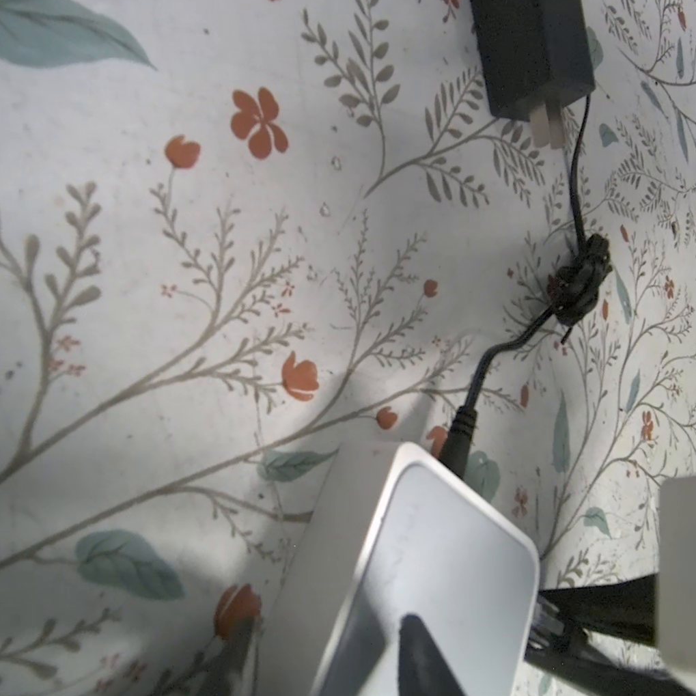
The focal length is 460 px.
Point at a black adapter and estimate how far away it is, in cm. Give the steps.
Location: (529, 23)
Edges: (478, 49), (585, 31)
Apparent size = sqrt((585 - 478)^2 + (49 - 31)^2) = 109 px
Real size ≈ 3.9 cm
Depth = focal length * real size / apparent size = 460 * 3.9 / 109 = 16.5 cm
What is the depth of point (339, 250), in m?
0.13
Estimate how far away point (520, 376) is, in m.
0.18
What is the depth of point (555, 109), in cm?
17.4
